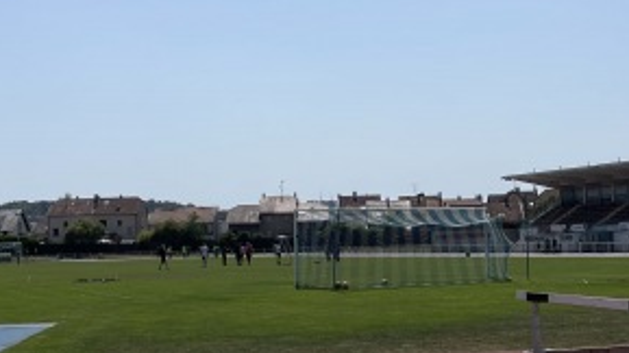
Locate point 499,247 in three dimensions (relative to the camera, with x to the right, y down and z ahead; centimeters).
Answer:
(760, 291, 4231)

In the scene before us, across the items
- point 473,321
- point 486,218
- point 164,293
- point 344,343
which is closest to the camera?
point 344,343

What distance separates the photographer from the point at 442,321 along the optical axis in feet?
71.9

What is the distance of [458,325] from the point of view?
20782 mm

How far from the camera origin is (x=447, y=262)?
47019mm

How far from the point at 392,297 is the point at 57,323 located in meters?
10.9

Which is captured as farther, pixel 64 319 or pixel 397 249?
pixel 397 249

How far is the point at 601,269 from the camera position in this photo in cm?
4955

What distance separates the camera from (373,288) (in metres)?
37.1

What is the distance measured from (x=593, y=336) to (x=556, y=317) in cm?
394

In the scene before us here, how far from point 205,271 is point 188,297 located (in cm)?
2497

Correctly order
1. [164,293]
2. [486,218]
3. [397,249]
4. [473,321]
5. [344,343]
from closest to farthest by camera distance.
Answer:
1. [344,343]
2. [473,321]
3. [164,293]
4. [486,218]
5. [397,249]

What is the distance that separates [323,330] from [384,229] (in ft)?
74.3

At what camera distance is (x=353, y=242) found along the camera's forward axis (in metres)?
45.3

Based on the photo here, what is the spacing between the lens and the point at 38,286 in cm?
4485

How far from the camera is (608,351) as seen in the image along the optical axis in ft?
51.8

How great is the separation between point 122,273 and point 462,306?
35.8 m

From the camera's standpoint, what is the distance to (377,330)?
66.9ft

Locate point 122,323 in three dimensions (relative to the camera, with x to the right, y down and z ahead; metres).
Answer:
(-4.42, 3.39, 23.73)

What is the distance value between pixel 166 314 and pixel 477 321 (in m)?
8.39

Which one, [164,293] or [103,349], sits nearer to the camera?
[103,349]

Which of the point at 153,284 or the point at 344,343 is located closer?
the point at 344,343

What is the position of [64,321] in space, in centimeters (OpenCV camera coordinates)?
(-615, 356, 2528)
